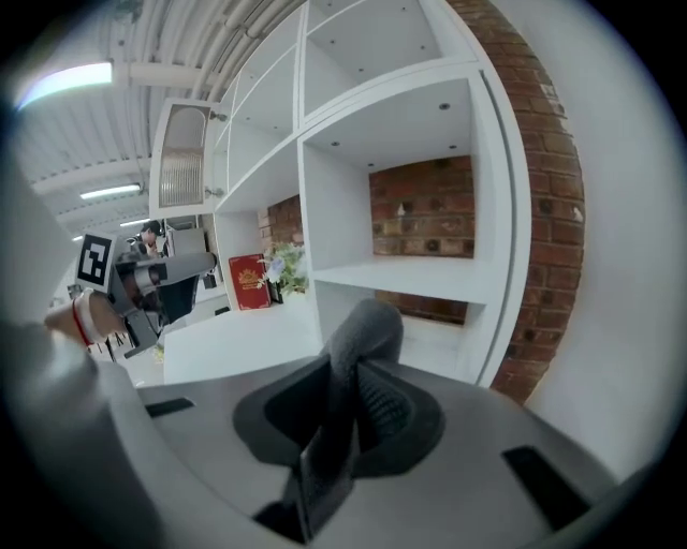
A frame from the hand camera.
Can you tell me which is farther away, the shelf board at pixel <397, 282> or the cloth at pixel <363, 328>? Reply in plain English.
That's the shelf board.
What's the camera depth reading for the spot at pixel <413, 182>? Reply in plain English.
Maybe 40.8cm.
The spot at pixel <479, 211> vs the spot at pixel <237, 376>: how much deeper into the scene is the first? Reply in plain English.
It's 15.8cm deeper.
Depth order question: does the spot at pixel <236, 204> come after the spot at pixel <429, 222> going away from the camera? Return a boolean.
true
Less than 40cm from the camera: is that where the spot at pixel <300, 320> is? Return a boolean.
false
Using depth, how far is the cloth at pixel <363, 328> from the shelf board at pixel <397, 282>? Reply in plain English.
They're about 10.4cm apart.
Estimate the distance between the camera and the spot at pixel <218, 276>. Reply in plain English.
Depth: 148.9cm.
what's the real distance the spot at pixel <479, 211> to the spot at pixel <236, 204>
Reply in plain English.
approx 81.0cm
